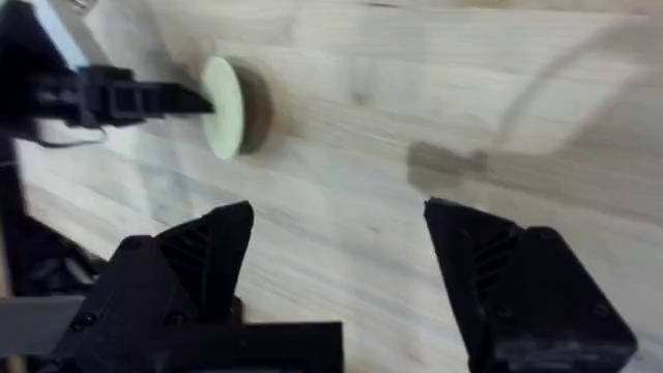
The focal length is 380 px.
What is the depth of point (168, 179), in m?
0.551
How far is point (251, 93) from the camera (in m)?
0.436
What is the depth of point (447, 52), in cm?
31.8
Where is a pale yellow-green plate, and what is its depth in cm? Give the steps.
Position in the image: (224, 122)
Opposite edges: (221, 58), (224, 158)
Size in the image = √((224 − 221)² + (158 − 58)²) = 100 px
Real size ≈ 11.3 cm
Distance = focal length × real size / size in the image = 380 × 11.3 / 100 = 42.9 cm
